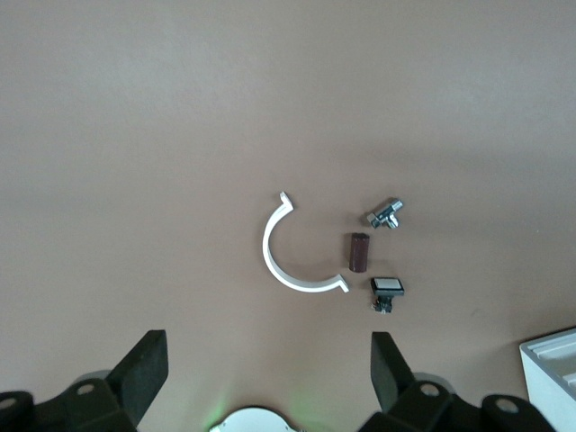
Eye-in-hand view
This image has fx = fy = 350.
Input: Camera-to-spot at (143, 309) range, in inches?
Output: around 24.7 inches
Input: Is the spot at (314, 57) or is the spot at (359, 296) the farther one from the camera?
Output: the spot at (359, 296)
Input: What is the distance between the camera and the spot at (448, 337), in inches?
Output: around 25.4 inches
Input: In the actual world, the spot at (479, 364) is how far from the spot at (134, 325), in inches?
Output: around 25.8 inches
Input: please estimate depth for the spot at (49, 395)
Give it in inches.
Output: around 27.0 inches
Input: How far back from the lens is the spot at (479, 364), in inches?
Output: around 26.2 inches
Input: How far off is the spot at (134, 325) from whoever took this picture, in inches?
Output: around 25.1 inches
